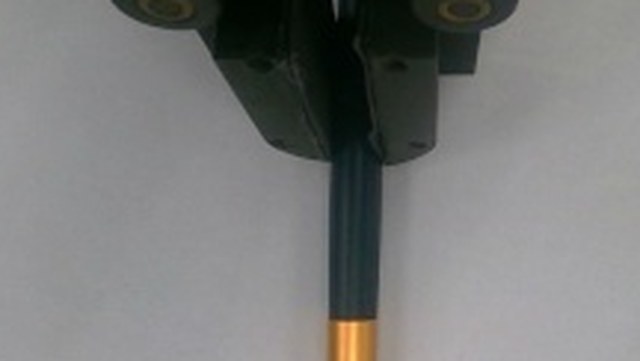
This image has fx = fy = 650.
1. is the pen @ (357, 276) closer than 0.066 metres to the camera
Nope.
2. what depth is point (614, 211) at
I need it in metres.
0.103 metres.
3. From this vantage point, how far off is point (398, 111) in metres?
0.084 metres.
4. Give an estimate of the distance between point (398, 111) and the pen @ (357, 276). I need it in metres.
0.029 metres.
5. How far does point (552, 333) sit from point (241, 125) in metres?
0.063 metres.
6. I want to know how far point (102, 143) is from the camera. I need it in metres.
0.118 metres.
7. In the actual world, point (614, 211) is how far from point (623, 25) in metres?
0.033 metres.
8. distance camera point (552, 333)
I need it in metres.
0.103 metres.
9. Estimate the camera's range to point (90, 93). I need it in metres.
0.119 metres.
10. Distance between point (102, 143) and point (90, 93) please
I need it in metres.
0.009 metres.
